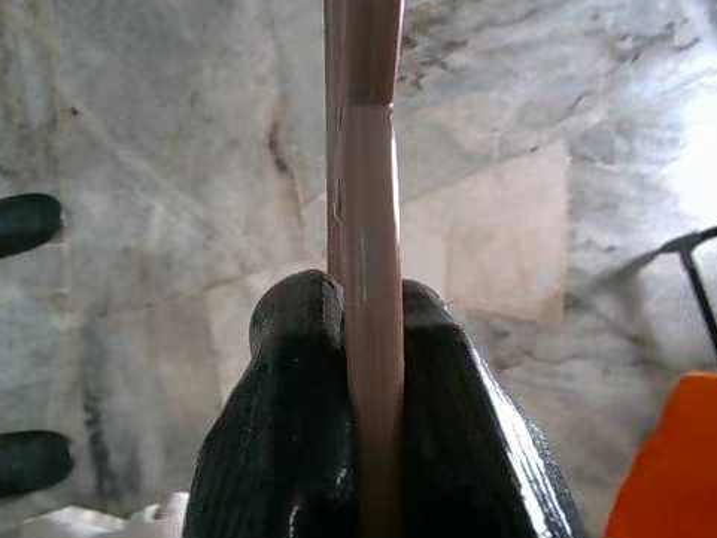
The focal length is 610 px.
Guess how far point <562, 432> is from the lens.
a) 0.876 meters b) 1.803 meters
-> a
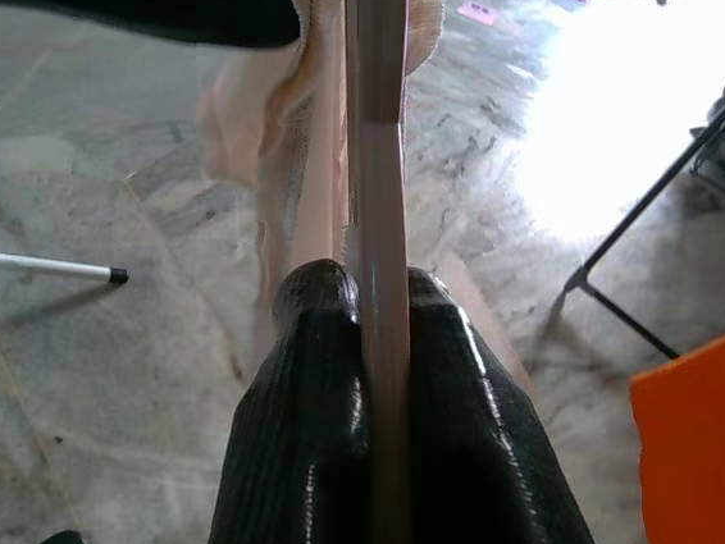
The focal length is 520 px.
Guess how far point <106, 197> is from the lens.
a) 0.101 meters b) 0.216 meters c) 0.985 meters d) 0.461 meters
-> c
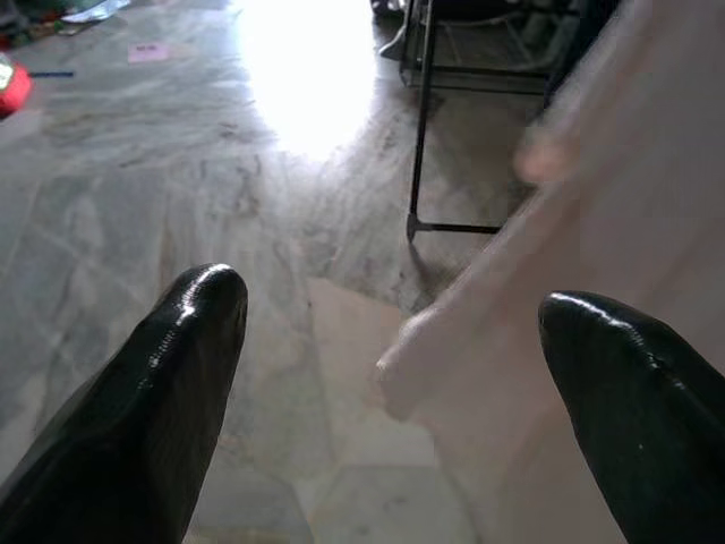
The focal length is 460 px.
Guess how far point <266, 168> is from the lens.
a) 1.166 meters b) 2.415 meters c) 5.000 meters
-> a
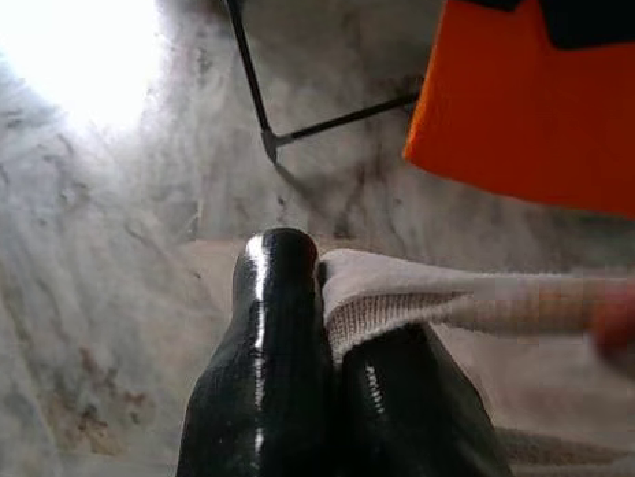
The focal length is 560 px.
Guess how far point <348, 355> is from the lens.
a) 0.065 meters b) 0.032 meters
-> a
